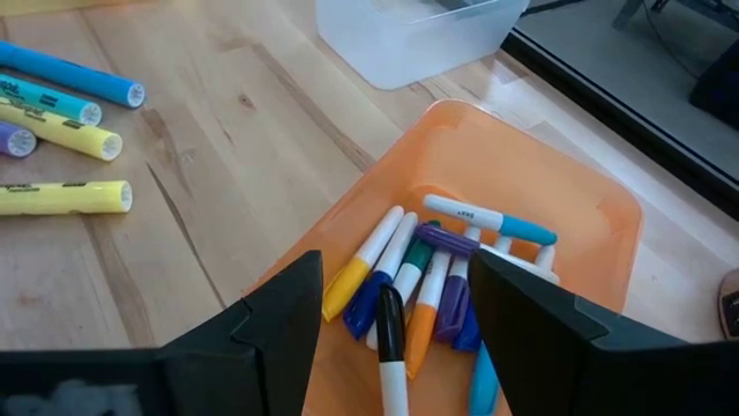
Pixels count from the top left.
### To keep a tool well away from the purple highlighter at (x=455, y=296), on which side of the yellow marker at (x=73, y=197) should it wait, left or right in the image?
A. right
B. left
B.

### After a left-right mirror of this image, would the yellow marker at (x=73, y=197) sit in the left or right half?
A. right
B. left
A.

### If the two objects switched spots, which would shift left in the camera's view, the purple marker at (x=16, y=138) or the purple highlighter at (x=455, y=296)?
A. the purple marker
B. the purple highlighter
B.

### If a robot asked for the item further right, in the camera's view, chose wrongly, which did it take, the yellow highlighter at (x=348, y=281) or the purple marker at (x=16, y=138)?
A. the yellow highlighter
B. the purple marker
B.

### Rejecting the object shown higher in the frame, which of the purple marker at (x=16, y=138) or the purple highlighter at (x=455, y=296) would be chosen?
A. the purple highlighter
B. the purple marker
A.

